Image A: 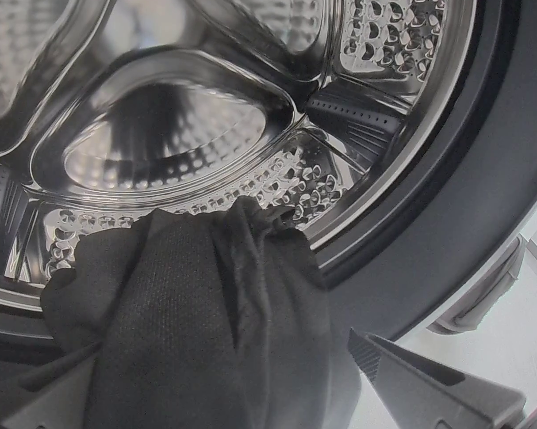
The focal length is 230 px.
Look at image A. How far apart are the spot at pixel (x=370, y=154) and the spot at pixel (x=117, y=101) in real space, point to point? approx. 11.4 in
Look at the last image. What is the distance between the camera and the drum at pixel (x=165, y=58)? approx. 7.9 in
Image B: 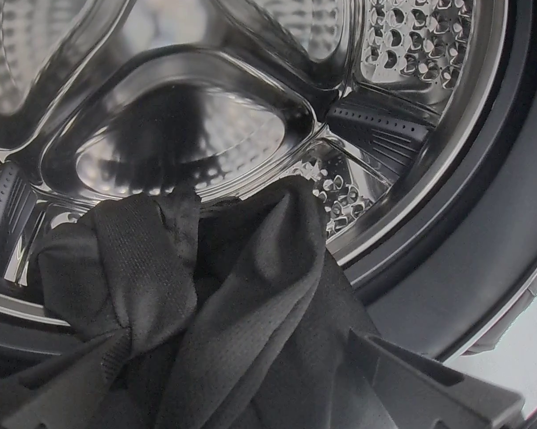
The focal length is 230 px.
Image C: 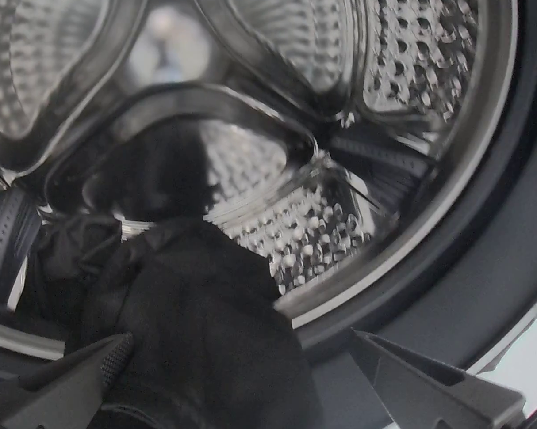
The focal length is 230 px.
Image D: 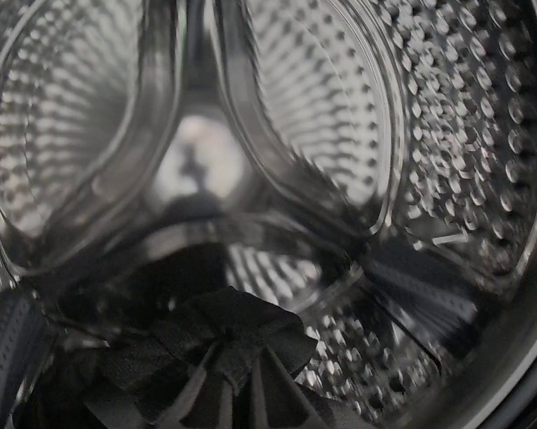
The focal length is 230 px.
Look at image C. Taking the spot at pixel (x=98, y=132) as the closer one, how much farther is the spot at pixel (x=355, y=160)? approx. 2.7 in
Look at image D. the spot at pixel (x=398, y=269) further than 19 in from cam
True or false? false
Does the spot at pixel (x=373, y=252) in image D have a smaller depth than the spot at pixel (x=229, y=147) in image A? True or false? true
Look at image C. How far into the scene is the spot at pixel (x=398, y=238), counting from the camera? approx. 5.4 in
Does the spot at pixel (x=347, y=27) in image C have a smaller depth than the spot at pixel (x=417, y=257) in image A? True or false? false
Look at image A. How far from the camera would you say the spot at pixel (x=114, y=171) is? approx. 10.2 in
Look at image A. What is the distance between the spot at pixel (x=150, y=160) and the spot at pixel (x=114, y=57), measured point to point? approx. 5.5 in
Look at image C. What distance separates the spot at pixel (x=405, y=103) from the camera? approx. 9.3 in
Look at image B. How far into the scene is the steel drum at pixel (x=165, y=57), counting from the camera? approx. 7.5 in
